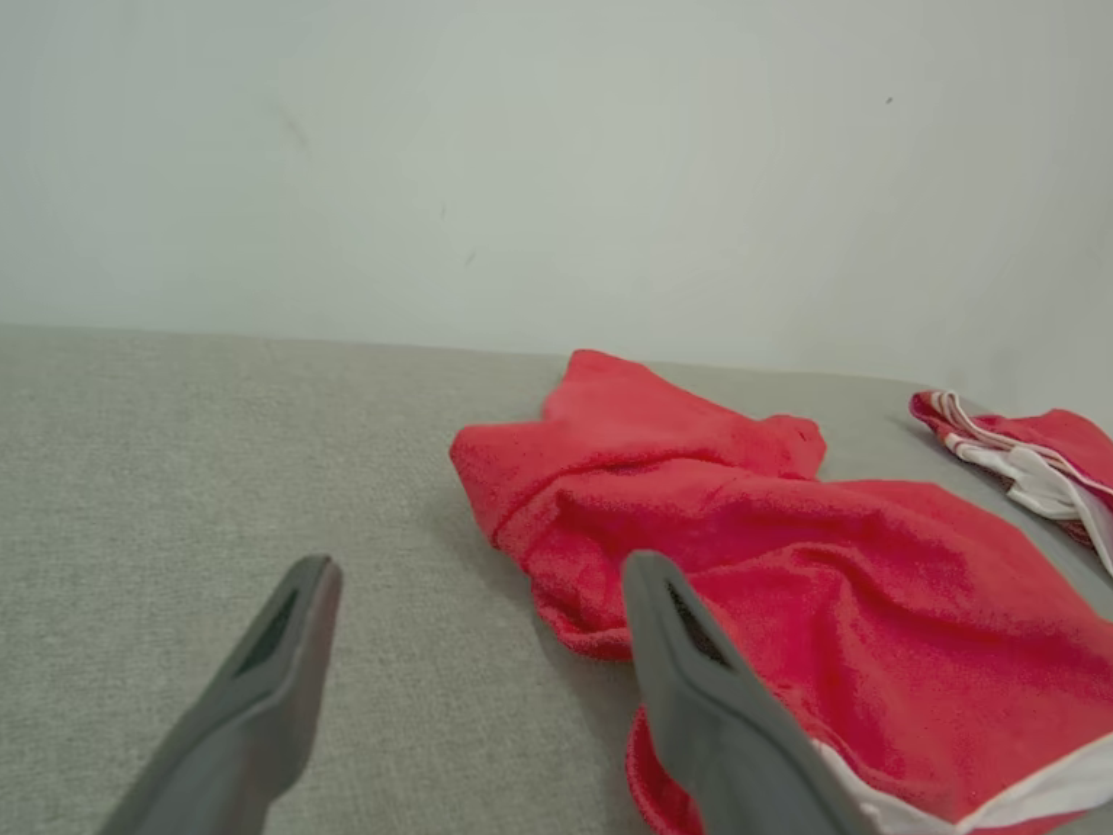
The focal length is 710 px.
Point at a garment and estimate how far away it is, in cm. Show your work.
Position in the image: (990, 707)
Opposite edges: (535, 421), (1112, 796)
Size in pixels = √((1112 − 535)² + (796 − 421)²) = 688 px
Physical size ≈ 23.6 cm
Distance = focal length × physical size / size in pixels = 710 × 23.6 / 688 = 24.4 cm
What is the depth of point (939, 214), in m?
0.737
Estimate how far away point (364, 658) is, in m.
0.204
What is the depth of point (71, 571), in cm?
21.0
